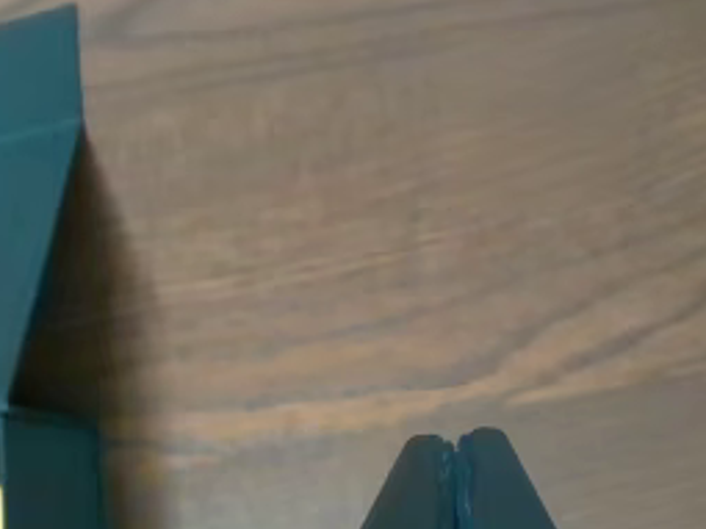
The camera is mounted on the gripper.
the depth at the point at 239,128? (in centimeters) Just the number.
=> 49.0
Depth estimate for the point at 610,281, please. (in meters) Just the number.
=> 0.424
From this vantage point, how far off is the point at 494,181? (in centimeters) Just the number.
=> 45.0
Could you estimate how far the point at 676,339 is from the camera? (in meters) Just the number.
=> 0.411
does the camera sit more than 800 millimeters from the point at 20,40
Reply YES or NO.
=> NO
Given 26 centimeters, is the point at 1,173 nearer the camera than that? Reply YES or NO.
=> NO
